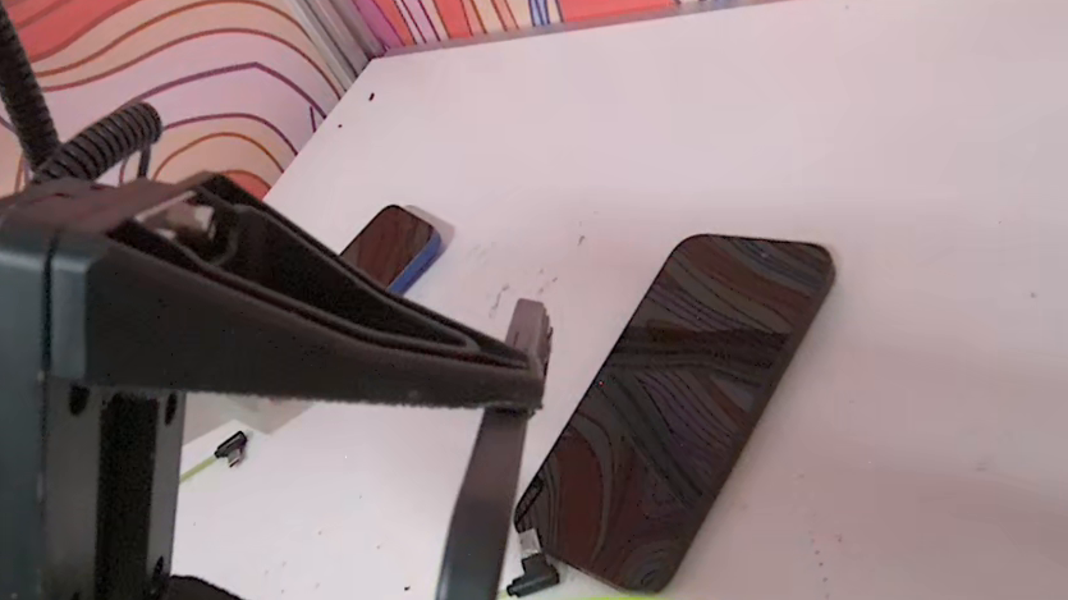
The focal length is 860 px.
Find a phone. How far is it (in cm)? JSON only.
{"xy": [623, 489], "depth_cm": 32.7}
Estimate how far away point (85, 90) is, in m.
0.65
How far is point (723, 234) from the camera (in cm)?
37.4
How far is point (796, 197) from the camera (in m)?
0.38
